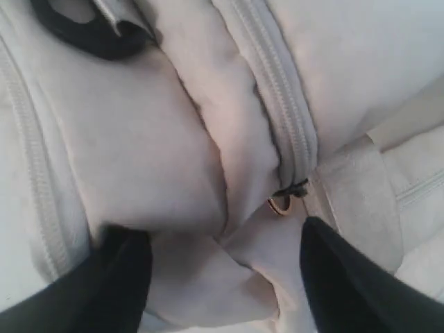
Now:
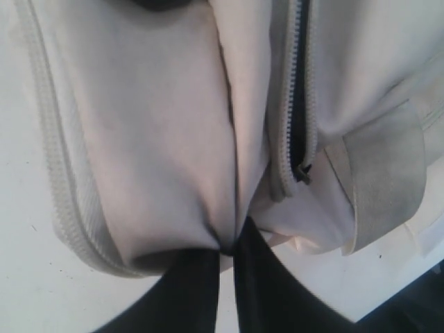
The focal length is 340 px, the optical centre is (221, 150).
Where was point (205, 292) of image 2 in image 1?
on the gripper
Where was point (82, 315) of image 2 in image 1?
out of view
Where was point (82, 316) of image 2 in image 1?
out of view
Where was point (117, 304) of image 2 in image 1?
out of view
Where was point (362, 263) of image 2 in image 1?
out of view
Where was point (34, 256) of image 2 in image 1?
out of view
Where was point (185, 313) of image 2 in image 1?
on the gripper
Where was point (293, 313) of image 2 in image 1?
on the gripper
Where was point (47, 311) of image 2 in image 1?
out of view
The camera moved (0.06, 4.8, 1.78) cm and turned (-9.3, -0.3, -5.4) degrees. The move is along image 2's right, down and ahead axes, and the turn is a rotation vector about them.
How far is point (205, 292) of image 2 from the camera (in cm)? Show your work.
Match in image 1: it moves with the camera, so can't triangulate
Depth ≈ 7.5 cm
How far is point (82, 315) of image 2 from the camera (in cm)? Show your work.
Match in image 1: out of view, so can't triangulate
Depth ≈ 23.5 cm
